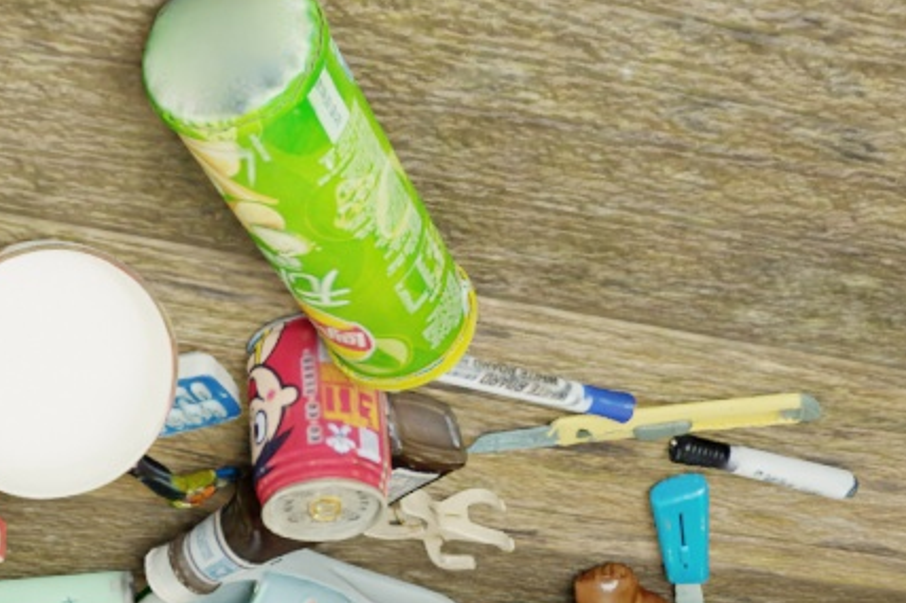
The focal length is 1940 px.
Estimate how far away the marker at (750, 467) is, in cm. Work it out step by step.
Edges: (667, 444), (857, 488)
Physical size across the line of sight ≈ 11.1 cm
Size in the image = √((857 - 667)² + (488 - 444)²) = 195 px
Distance from the camera = focal length × physical size / size in the image = 1940 × 11.1 / 195 = 110.4 cm
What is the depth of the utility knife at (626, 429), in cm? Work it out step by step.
Edges: (471, 443), (820, 405)
Physical size across the line of sight ≈ 19.0 cm
Size in the image = √((820 - 471)² + (443 - 405)²) = 351 px
Distance from the camera = focal length × physical size / size in the image = 1940 × 19.0 / 351 = 105.0 cm
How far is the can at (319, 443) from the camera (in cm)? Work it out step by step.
Edges: (303, 315), (325, 542)
Physical size across the line of sight ≈ 11.0 cm
Size in the image = √((325 - 303)² + (542 - 315)²) = 228 px
Distance from the camera = focal length × physical size / size in the image = 1940 × 11.0 / 228 = 93.6 cm
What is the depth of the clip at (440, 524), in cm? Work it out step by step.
Edges: (365, 535), (505, 532)
Physical size across the line of sight ≈ 7.9 cm
Size in the image = √((505 - 365)² + (535 - 532)²) = 140 px
Distance from the camera = focal length × physical size / size in the image = 1940 × 7.9 / 140 = 109.5 cm
